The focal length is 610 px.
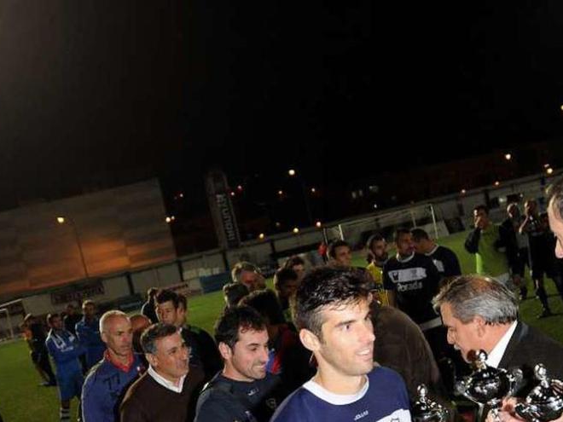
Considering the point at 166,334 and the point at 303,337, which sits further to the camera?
the point at 166,334

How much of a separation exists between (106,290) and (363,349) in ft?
113

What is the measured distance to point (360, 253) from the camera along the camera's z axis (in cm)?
3229

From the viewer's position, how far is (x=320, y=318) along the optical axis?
2.64 meters

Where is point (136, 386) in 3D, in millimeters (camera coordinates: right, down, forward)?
(-1145, 1385, 4845)

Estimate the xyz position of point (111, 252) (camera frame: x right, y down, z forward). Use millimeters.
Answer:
(-16661, 4097, 60302)

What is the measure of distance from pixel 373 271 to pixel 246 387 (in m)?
6.56

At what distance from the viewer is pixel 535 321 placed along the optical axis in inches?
429

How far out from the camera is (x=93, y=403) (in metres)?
5.75

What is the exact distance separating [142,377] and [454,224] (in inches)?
1193

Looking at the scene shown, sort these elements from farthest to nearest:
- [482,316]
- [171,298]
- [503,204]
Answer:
[503,204] → [171,298] → [482,316]

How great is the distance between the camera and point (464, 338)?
10.8 ft

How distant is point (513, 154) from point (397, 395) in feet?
241

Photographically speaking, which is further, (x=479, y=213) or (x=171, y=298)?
(x=479, y=213)

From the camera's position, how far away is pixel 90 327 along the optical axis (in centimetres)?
1217

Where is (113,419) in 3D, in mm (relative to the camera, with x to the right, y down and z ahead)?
(-1604, 2002, 5894)

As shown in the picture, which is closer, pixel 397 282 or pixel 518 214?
pixel 397 282

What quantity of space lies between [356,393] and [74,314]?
13181 mm

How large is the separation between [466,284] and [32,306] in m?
33.4

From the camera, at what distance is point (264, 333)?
3.91m

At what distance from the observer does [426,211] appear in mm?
35331

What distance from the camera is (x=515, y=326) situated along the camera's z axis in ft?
10.4

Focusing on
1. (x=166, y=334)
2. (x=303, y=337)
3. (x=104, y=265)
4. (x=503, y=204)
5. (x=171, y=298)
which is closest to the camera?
(x=303, y=337)
